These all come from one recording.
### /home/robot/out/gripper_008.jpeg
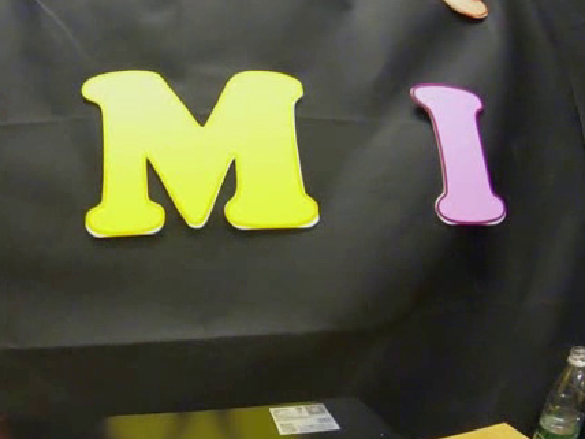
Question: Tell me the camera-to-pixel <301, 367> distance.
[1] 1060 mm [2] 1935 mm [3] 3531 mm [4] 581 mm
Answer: 4

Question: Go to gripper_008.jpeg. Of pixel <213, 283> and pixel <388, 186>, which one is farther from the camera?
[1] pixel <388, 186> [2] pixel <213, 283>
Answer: 1

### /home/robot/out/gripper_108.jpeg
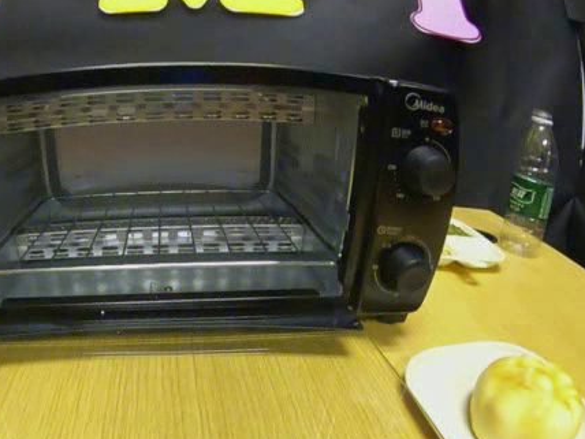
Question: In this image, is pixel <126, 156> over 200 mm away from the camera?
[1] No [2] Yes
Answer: 2

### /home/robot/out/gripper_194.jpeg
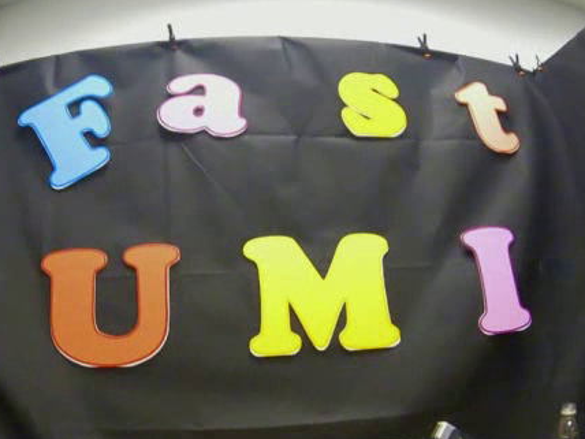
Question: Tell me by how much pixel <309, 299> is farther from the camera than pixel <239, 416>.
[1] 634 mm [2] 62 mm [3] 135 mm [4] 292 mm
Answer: 3

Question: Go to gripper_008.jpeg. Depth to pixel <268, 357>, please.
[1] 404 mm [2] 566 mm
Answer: 2

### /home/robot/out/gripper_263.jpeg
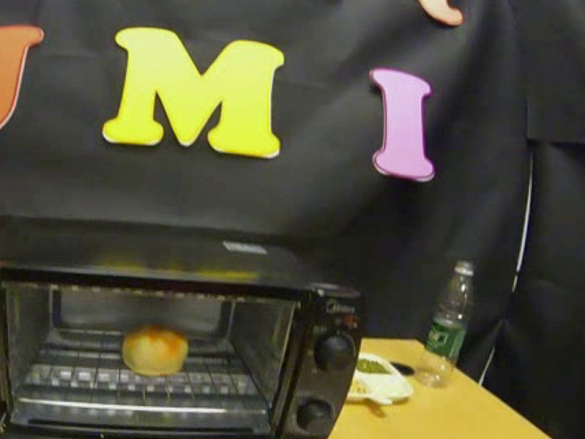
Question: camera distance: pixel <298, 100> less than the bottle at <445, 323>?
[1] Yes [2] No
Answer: 2

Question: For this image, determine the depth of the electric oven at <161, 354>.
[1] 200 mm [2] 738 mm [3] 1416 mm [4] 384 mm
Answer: 4

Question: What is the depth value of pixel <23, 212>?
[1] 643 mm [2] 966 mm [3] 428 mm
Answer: 1

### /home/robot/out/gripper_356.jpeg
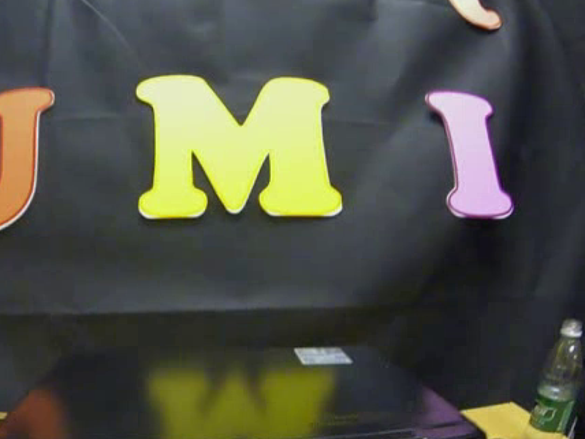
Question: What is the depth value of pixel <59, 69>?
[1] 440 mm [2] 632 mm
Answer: 2

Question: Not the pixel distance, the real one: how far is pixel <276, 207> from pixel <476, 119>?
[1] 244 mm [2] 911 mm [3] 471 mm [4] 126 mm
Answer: 3

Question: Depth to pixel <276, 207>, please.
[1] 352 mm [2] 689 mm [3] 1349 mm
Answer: 2

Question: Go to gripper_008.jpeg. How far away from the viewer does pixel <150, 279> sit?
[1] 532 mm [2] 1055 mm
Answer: 1

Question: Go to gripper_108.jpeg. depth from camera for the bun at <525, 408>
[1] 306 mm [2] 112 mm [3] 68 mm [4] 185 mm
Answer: 4

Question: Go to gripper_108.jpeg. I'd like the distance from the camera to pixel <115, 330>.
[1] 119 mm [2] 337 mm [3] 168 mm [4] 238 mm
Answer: 4

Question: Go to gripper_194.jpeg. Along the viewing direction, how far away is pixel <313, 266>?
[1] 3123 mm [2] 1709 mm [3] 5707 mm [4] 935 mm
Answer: 4

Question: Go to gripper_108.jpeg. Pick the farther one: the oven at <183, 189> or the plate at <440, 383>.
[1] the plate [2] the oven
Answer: 2

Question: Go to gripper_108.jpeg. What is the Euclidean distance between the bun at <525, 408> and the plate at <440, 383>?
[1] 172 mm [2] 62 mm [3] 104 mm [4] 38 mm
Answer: 2

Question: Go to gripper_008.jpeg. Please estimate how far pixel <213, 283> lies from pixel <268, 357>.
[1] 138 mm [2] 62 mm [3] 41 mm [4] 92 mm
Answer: 1

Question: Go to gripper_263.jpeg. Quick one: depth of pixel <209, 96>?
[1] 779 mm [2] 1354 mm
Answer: 1

